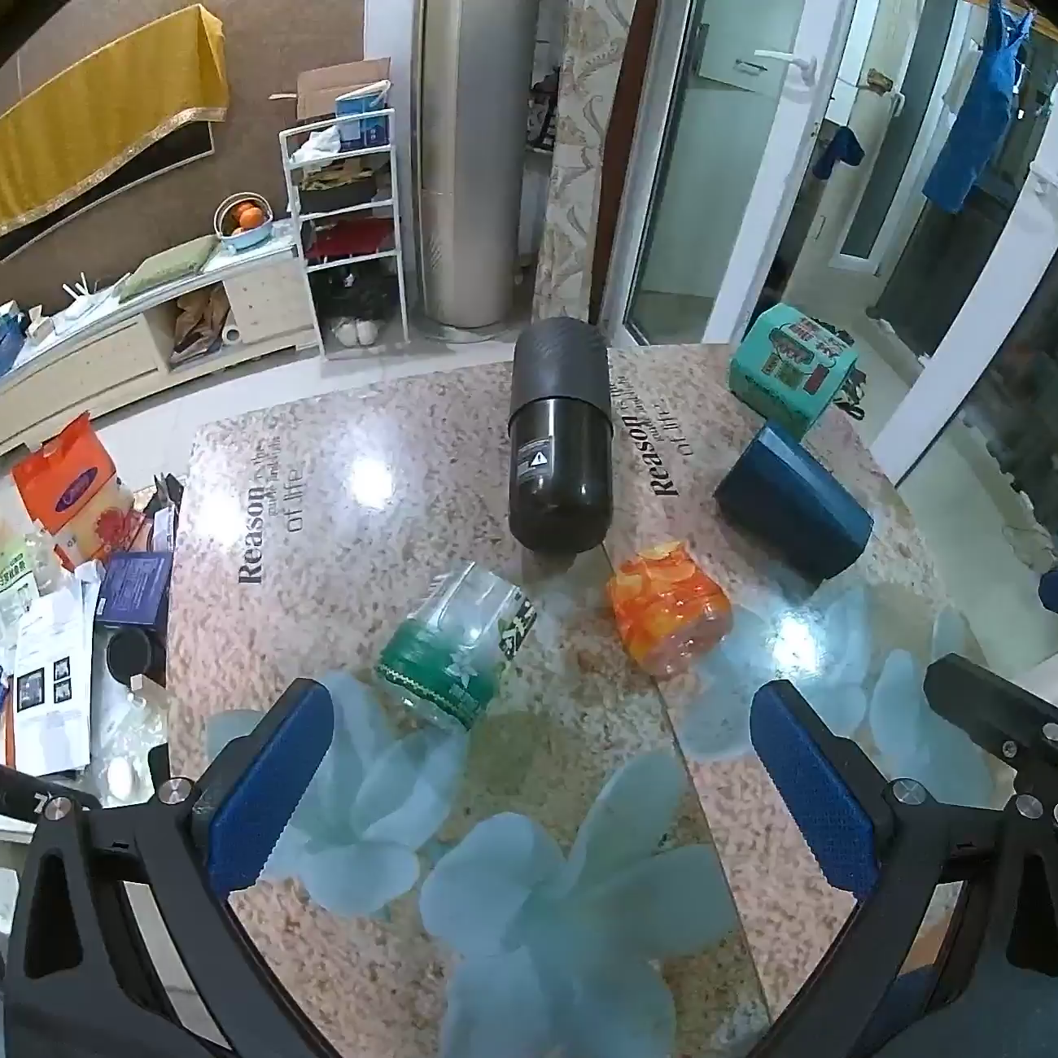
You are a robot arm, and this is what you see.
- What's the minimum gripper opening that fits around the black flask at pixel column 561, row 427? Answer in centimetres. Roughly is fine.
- Maybe 7 cm.
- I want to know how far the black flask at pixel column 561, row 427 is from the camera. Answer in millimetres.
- I'd say 312 mm.
